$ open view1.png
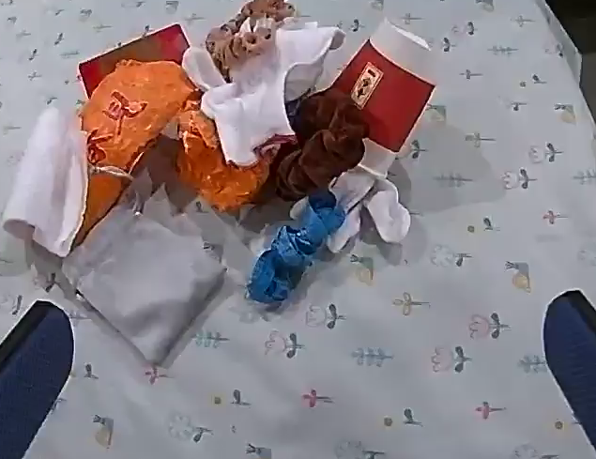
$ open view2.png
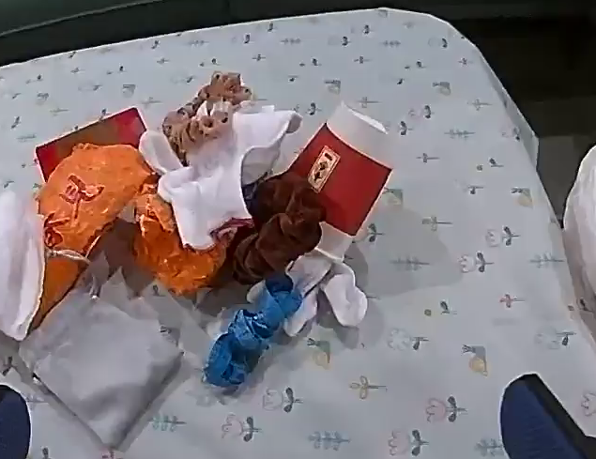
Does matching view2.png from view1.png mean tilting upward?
yes
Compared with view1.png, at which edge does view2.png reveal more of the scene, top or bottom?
top
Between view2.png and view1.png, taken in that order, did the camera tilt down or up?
down
